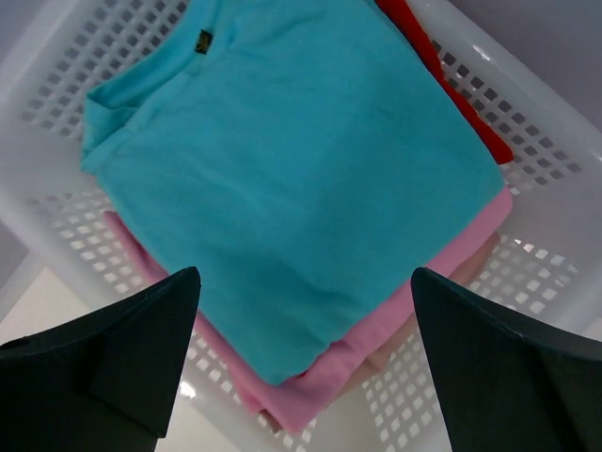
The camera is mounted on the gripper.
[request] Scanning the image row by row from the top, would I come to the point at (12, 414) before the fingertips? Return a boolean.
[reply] False
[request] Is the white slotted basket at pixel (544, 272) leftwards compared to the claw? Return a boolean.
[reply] False
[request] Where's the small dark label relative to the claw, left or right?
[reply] Left
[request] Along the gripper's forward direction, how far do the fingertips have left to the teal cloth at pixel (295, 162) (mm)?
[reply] 100 millimeters
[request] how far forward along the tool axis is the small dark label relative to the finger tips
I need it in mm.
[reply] 184 millimeters
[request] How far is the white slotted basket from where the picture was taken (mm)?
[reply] 230 millimeters
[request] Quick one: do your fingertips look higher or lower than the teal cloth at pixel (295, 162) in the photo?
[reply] Lower
